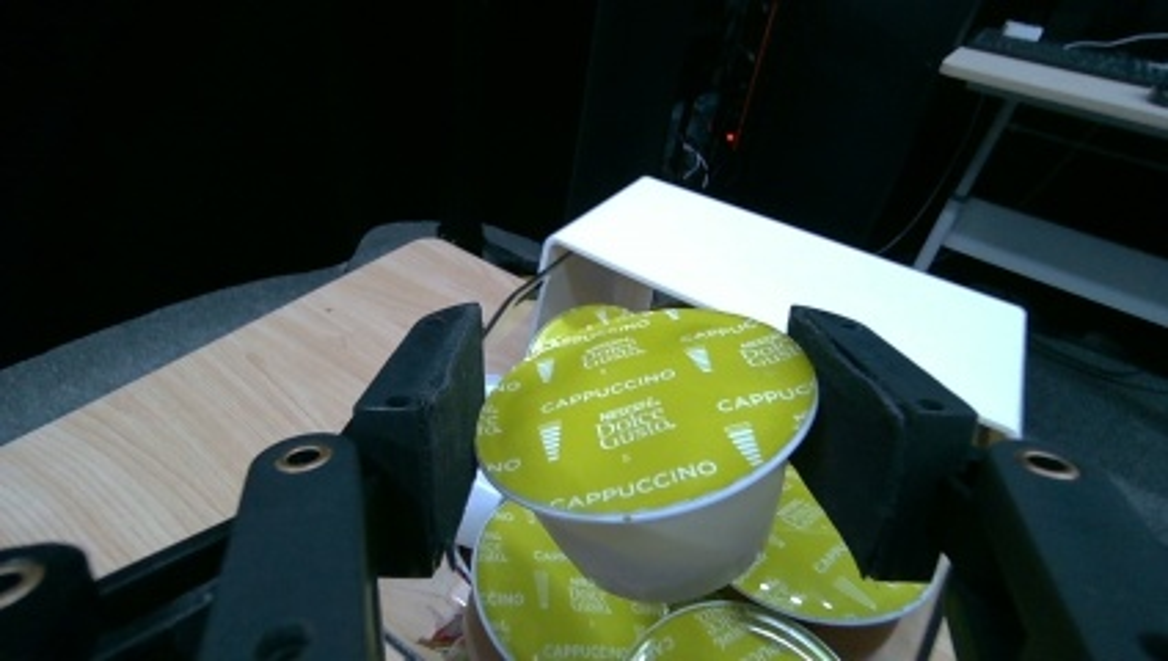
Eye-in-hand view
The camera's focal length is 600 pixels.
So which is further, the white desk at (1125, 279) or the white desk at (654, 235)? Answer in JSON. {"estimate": "white desk at (1125, 279)"}
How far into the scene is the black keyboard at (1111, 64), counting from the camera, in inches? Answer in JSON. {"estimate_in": 45.7}
